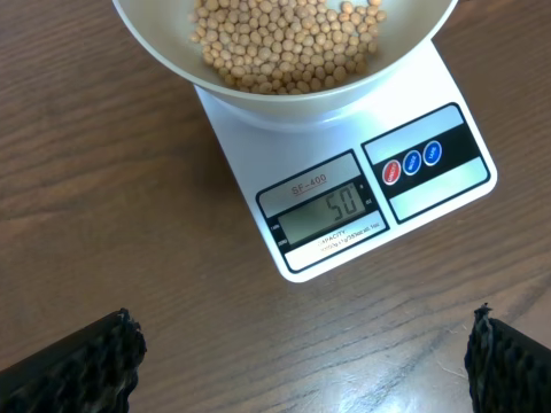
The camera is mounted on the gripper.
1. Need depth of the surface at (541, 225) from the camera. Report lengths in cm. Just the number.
23
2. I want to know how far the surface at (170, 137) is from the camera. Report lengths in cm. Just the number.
27
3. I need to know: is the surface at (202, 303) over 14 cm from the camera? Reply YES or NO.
YES.
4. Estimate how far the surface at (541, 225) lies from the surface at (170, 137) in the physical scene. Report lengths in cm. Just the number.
26
